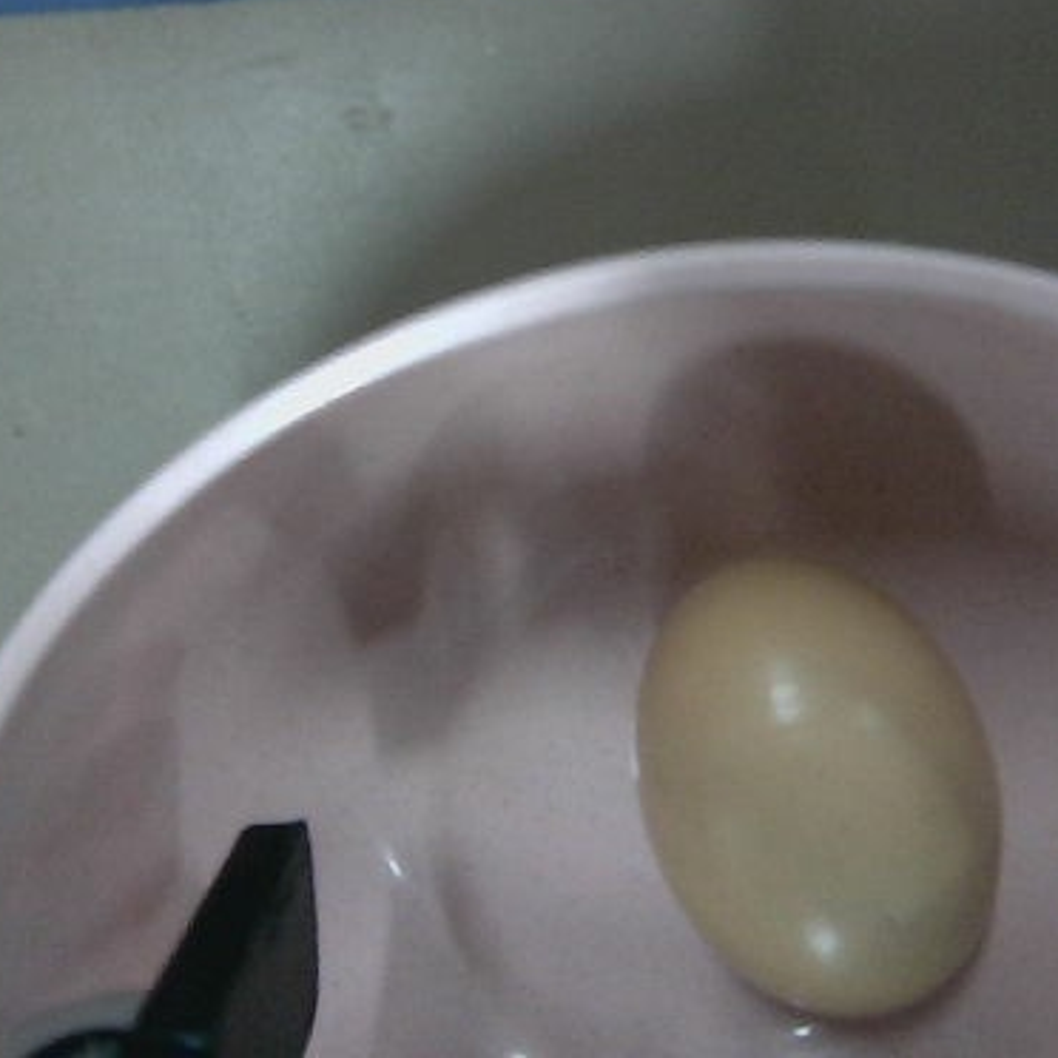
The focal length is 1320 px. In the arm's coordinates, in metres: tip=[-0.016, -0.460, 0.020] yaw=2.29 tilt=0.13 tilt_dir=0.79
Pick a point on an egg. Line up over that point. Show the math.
Egg: pixel (817, 780)
Spot straight below the gripper: (704, 853)
Offset right in the picture ≈ 0.013 m
Offset up in the picture ≈ 0.013 m
Picture right, in the arm's axes = (cos(yaw), sin(yaw)) = (cos(2.29), sin(2.29)) = (-0.659, 0.752)
Picture up, in the arm's axes = (-sin(yaw), cos(yaw)) = (-0.752, -0.659)
Move = offset right × picture right + offset up × picture up = 0.013 × (-0.659, 0.752) + 0.013 × (-0.752, -0.659) = (-0.018, 0.001) m
Target = tip + move = (-0.016, -0.460) + (-0.018, 0.001) = (-0.034, -0.459) m
Length of the move = √((-0.018)² + 0.001²) = 0.018 m
Lined up already (within 0.02 m)? 0.018 < 0.02, so yes
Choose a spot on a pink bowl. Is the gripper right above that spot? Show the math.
Pink bowl: pixel (362, 618)
Spot straight below the gripper: (704, 853)
Offset right in the picture ≈ -0.041 m
Offset up in the picture ≈ 0.027 m
Picture right, in the arm's axes = (cos(yaw), sin(yaw)) = (cos(2.29), sin(2.29)) = (-0.659, 0.752)
Picture up, in the arm's axes = (-sin(yaw), cos(yaw)) = (-0.752, -0.659)
Move = offset right × picture right + offset up × picture up = -0.041 × (-0.659, 0.752) + 0.027 × (-0.752, -0.659) = (0.007, -0.049) m
Target = tip + move = (-0.016, -0.460) + (0.007, -0.049) = (-0.009, -0.509) m
Length of the move = √(0.007² + (-0.049)²) = 0.049 m
Lined up (within 0.02 m)? 0.049 ≥ 0.02, so no
